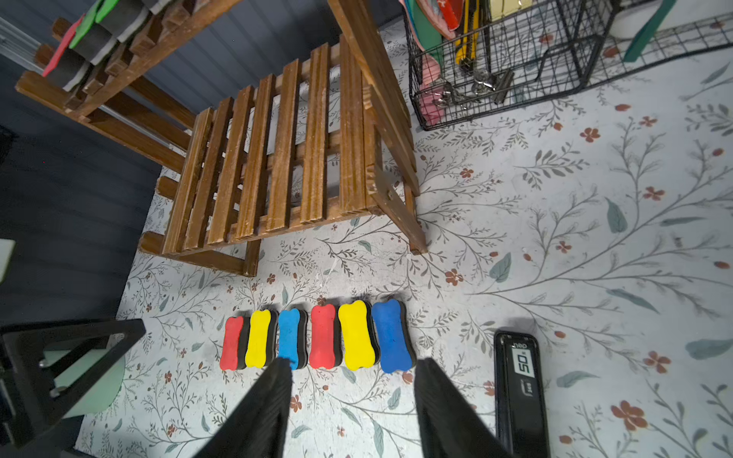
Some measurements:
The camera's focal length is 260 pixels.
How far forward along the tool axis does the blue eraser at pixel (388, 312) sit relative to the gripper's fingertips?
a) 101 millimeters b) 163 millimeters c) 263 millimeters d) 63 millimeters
b)
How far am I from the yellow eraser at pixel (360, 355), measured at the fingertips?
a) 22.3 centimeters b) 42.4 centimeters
a)
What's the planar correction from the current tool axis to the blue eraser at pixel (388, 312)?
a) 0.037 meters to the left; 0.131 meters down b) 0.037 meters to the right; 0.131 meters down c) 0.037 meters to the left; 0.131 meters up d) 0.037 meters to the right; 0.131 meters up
b)
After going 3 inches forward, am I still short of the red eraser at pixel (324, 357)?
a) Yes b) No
a)
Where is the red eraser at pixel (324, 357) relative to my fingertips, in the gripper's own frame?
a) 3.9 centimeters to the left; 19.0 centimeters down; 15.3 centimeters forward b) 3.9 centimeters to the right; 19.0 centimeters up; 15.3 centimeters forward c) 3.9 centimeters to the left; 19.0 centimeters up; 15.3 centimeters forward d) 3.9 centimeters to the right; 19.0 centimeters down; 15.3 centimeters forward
a)
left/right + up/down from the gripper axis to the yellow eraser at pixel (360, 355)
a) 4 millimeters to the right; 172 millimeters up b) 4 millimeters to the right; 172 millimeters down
b)
